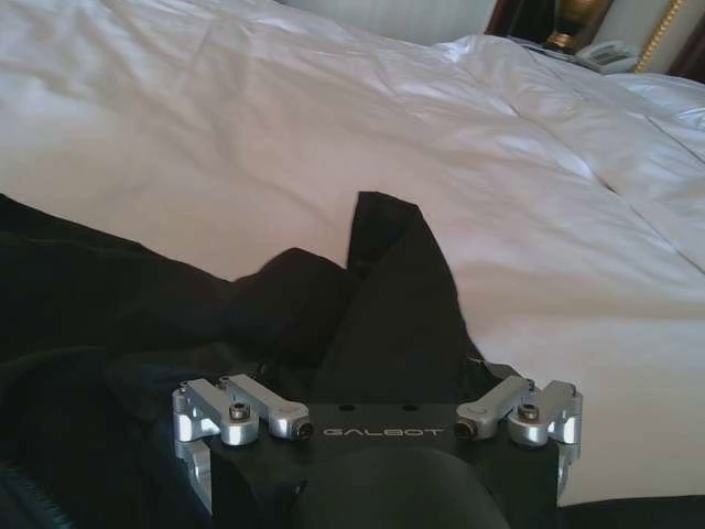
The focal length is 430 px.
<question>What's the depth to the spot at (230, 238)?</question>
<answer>34.6 cm</answer>
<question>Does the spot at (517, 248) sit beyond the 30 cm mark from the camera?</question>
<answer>yes</answer>
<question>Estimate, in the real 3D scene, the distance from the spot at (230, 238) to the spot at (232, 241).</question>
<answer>0.4 cm</answer>
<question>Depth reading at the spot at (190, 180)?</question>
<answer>38.3 cm</answer>
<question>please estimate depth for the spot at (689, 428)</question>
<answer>28.4 cm</answer>
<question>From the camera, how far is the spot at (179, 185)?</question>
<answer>37.5 cm</answer>
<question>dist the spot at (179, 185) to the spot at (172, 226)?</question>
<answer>5.3 cm</answer>
